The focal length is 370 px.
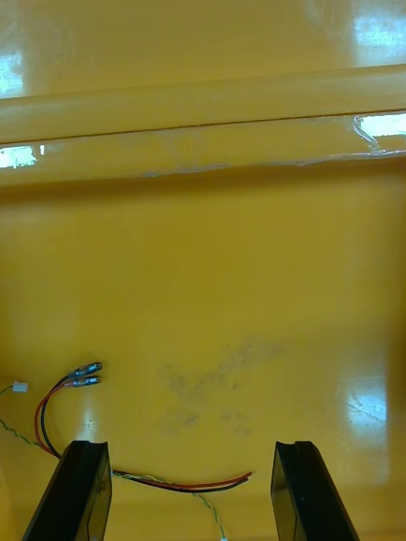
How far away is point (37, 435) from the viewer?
0.244 meters

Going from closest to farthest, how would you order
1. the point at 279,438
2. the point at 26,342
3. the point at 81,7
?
the point at 81,7 < the point at 26,342 < the point at 279,438

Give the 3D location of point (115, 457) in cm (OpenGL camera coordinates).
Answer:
(-6.0, -12.8, -24.9)

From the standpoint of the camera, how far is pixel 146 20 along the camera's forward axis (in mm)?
182

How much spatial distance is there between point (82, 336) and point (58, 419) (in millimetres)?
64

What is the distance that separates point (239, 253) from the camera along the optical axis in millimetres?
214

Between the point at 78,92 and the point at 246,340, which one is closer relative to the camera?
the point at 78,92

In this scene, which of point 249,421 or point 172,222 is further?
point 249,421

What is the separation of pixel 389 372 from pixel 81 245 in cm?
20.7

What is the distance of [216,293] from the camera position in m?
0.220

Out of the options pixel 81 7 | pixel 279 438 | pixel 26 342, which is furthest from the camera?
pixel 279 438

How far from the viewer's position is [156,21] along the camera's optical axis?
0.182m

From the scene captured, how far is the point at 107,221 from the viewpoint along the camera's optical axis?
208mm

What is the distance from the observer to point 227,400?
0.785 ft

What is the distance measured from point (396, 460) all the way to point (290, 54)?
266mm

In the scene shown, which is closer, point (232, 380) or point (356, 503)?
point (232, 380)

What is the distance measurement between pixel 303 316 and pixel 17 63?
0.687ft

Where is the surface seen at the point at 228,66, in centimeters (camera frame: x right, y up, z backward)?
(1.3, 10.4, -18.8)

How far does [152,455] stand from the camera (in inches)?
9.82

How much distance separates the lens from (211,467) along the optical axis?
253mm

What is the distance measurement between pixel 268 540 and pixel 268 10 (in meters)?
0.338

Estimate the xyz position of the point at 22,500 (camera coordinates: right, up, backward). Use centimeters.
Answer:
(-12.9, -16.5, -25.7)

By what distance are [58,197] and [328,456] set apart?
24.2 cm
